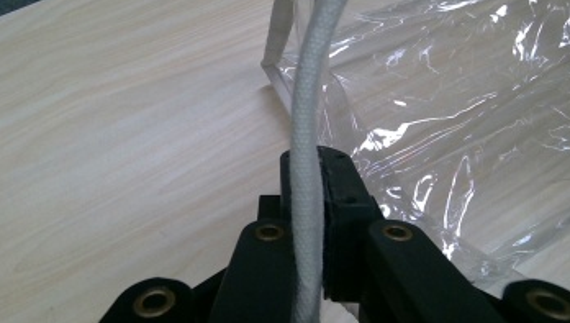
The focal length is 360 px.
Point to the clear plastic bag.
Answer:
(500, 102)

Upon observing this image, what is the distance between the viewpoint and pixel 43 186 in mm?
238

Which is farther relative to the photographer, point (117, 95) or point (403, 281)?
point (117, 95)

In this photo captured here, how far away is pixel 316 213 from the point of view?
7.8 cm

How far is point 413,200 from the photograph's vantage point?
25.0cm

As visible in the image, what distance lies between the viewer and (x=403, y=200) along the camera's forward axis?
0.249 m

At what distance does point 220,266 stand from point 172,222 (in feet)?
0.143

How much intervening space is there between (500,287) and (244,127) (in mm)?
206

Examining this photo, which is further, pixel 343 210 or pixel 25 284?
pixel 25 284

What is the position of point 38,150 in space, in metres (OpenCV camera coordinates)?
(-0.171, -0.008, 0.244)

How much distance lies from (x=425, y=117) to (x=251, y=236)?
22.5cm

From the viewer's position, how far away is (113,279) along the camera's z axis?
228 mm

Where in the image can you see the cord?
(308, 92)

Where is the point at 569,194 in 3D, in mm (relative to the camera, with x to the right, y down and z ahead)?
(206, 24, 257)

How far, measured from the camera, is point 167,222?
238 mm

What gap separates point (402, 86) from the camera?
0.888 feet

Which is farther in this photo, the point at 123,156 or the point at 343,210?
the point at 123,156

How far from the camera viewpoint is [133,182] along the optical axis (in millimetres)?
243

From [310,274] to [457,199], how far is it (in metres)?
0.213
